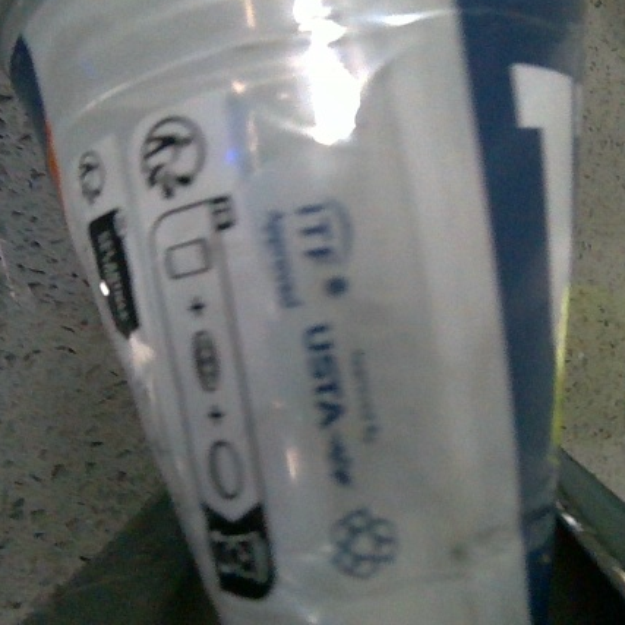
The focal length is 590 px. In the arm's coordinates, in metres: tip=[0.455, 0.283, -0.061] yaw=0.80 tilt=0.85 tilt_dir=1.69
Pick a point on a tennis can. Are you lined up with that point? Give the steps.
Tennis can: at (330, 259)
Where the gripper would land if lowered straight down: (261, 394)
Offset right in the image ≈ -0.035 m (measured in the arm's xy plane; from this camera angle, the point appears right of the landing spot)
Offset up in the image ≈ 0.019 m
Image right, in the arm's axes = (cos(yaw), sin(yaw)) = (cos(0.80), sin(0.80)) = (0.697, 0.717)
Image up, in the arm's axes = (-sin(yaw), cos(yaw)) = (-0.717, 0.697)
Move = offset right × image right + offset up × image up = -0.035 × (0.697, 0.717) + 0.019 × (-0.717, 0.697) = (-0.038, -0.012) m
Goal = tip + move = (0.455, 0.283) + (-0.038, -0.012) = (0.417, 0.271) m
Length of the move = √((-0.038)² + (-0.012)²) = 0.040 m
Lined up (within 0.02 m)? 0.040 ≥ 0.02, so no
